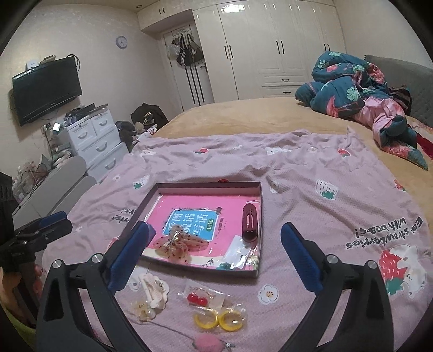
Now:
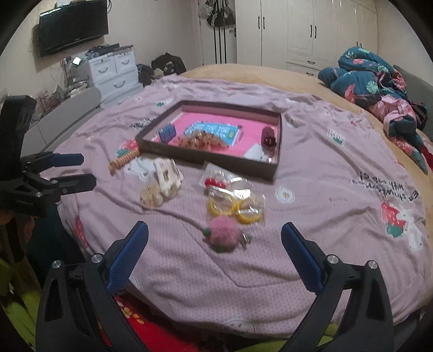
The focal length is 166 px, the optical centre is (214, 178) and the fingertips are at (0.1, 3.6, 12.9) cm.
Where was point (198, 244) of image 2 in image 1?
[191, 349]
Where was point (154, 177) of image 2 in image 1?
[143, 291]
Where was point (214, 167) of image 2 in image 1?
[194, 283]
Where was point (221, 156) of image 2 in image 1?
[200, 269]
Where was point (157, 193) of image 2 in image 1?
[148, 309]
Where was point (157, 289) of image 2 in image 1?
out of view
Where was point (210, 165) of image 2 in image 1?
[190, 281]
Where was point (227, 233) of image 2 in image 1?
[211, 349]
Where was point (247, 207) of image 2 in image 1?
[229, 317]
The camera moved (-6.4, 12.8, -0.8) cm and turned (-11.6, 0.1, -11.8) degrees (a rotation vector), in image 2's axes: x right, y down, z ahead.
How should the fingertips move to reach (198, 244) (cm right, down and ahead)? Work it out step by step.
Match in image 1: (191, 349)
Lens distortion: too large to triangulate
Estimated depth ~ 20.0 cm
Right of the camera ~ -2.1 cm
Down from the camera ~ 8.4 cm
From the fingertips = (right, down, depth) - fingertips = (-2.1, 8.4, 20.0) - (0.1, 3.6, 12.9) = (-2.2, 4.8, 7.1) cm
Between the fingers? no
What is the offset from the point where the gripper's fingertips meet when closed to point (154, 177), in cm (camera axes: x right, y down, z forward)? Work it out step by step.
Match in image 1: (143, 291)
Lens distortion: too large to triangulate
Estimated depth ~ 28.8 cm
Right of the camera ~ -10.9 cm
Down from the camera ~ -0.1 cm
From the fingertips = (right, down, depth) - fingertips = (-10.9, -0.1, 28.8) - (0.1, 3.6, 12.9) = (-11.0, -3.7, 15.9) cm
Between the fingers? no
